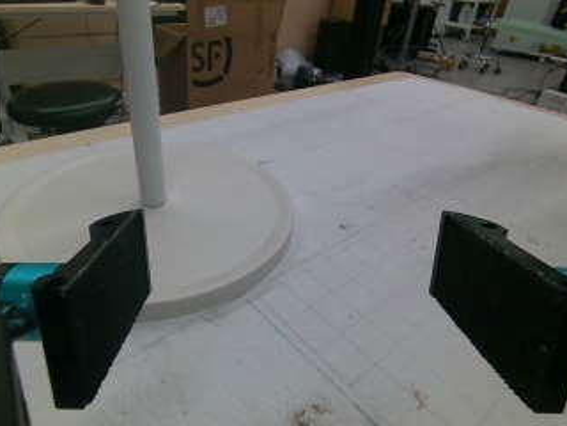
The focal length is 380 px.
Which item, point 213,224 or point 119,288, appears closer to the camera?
point 119,288

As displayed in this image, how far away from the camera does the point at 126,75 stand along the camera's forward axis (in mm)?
230

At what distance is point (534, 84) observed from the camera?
3.480 metres

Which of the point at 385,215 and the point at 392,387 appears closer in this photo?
the point at 392,387

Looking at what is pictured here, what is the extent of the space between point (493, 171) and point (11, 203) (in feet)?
1.543

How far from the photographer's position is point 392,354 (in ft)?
0.674

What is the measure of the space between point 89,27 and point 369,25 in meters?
1.385

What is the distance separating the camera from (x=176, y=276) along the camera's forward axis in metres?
0.220

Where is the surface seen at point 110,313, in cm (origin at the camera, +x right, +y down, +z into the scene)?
(-3.8, 2.2, 8.2)

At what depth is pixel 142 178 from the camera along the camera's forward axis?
0.267 m

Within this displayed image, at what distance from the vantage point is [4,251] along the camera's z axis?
0.221 m

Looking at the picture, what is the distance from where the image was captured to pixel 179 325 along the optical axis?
8.00 inches

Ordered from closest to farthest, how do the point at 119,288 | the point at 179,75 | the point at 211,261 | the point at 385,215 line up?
1. the point at 119,288
2. the point at 211,261
3. the point at 385,215
4. the point at 179,75

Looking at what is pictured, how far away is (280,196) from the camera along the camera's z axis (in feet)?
1.024

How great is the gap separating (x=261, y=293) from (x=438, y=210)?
201 mm

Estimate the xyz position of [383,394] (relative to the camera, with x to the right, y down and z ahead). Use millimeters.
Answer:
(47, 85, 184)

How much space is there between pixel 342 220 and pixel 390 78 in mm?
545
